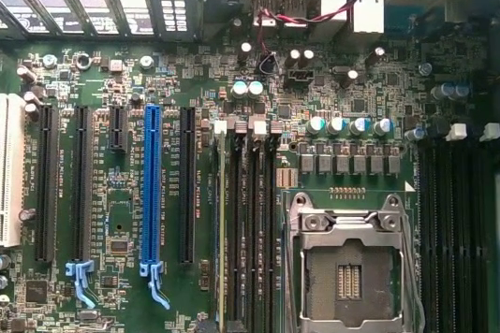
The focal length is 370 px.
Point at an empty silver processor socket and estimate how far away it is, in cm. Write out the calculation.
Location: (353, 276)
Edges: (285, 279), (405, 282)
Size in the image = √((405 - 285)² + (282 - 279)²) = 120 px
Physical size ≈ 7.0 cm
Distance from the camera = focal length · physical size / size in the image = 370 · 7.0 / 120 = 21.6 cm
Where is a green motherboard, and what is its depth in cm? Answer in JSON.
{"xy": [185, 83], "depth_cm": 22.3}
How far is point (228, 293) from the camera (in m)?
0.214
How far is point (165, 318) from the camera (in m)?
0.215
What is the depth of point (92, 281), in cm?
21.5
